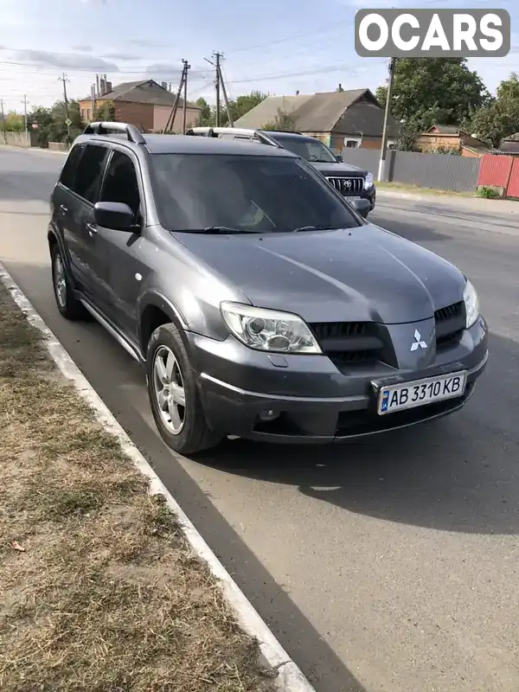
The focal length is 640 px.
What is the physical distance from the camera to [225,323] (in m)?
3.18

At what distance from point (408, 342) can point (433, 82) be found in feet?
227

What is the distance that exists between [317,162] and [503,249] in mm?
4173

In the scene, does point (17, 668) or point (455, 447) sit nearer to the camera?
point (17, 668)

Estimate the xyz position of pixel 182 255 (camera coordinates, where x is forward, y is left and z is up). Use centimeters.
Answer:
(362, 44, 51)

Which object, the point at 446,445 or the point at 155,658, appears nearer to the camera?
the point at 155,658

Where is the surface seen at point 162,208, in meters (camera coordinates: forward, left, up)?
(4.06, 0.62, 0.88)

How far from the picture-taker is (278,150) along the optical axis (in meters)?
5.07

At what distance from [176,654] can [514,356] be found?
4443mm

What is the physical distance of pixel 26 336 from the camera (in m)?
5.30

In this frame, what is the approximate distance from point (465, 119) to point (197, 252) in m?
64.4

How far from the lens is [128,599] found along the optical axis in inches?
96.9

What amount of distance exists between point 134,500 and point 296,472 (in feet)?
3.19

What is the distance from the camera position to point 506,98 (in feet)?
202

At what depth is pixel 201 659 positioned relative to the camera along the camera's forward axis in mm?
2199

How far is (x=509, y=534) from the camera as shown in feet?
10.4

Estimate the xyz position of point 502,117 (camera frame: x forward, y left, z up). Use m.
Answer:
(50.34, -19.10, 18.01)

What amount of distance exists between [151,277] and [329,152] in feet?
36.8

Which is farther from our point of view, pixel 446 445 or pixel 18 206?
pixel 18 206

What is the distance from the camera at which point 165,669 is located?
2.16 meters

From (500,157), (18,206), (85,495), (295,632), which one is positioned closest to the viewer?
(295,632)

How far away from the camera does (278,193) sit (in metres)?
4.48

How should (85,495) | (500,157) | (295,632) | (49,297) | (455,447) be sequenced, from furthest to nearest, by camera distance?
1. (500,157)
2. (49,297)
3. (455,447)
4. (85,495)
5. (295,632)
